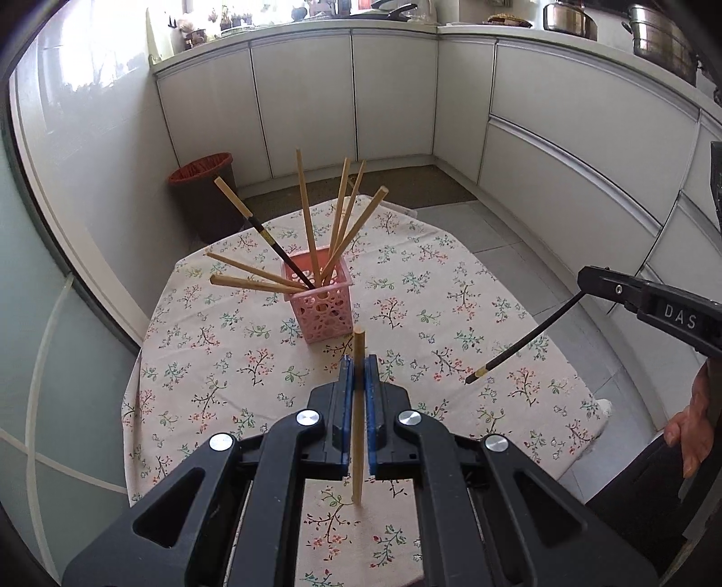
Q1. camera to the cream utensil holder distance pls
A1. not in frame

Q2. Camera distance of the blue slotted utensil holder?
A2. not in view

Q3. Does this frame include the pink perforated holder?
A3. yes

